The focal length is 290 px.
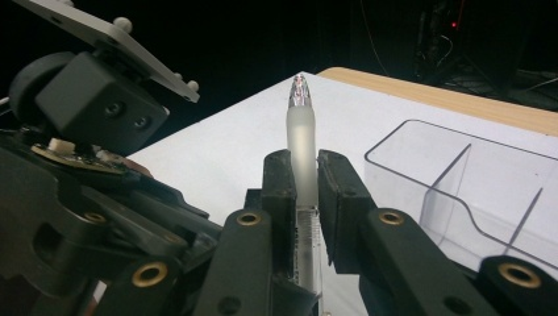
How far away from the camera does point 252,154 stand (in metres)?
0.381

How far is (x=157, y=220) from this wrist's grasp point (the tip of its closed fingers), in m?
0.071

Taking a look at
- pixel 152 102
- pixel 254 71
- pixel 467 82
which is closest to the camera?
pixel 152 102

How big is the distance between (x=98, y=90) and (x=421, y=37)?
1731mm

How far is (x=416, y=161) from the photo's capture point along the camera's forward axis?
0.211 metres

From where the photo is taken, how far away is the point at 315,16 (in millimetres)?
1364

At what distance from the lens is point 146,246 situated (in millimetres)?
81

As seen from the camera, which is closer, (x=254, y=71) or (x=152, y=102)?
(x=152, y=102)

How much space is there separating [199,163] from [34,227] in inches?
12.43

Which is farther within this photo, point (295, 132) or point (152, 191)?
point (152, 191)

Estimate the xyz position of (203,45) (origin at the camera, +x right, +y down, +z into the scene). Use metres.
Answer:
(-0.309, -0.470, 1.182)

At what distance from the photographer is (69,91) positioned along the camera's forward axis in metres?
0.109

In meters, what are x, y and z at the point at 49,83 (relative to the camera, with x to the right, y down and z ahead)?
(-0.087, -0.029, 0.108)

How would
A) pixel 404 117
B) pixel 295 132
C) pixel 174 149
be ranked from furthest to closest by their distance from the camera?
1. pixel 174 149
2. pixel 404 117
3. pixel 295 132

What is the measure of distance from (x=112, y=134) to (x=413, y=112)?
38.1cm

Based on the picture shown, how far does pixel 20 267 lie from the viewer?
6.7cm

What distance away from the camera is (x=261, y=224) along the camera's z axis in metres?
0.063

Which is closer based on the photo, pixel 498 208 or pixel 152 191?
pixel 152 191

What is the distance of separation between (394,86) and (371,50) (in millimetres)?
1053

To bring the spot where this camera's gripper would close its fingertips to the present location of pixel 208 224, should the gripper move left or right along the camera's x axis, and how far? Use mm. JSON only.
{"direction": "left", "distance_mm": 43}

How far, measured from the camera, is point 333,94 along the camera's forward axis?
0.485 metres

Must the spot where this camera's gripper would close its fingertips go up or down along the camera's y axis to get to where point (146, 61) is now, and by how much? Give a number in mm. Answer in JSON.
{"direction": "up", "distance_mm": 49}

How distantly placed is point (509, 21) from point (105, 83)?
66.32 inches

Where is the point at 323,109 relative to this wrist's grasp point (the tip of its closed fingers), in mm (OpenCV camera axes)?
(62, -84, 334)

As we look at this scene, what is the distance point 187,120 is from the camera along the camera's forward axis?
48.43 inches

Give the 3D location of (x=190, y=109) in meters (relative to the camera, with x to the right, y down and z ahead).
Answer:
(-0.376, -0.208, 1.224)

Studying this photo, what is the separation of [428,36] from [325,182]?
72.63 inches
